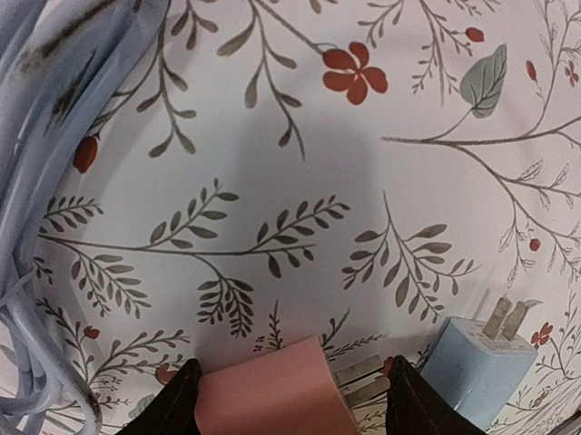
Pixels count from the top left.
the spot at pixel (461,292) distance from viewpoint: 10 cm
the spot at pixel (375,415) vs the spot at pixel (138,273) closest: the spot at pixel (138,273)
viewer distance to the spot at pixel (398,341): 10 cm
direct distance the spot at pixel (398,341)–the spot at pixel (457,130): 8 cm
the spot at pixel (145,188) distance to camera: 8 cm
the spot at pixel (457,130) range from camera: 9 cm
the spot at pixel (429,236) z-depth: 9 cm
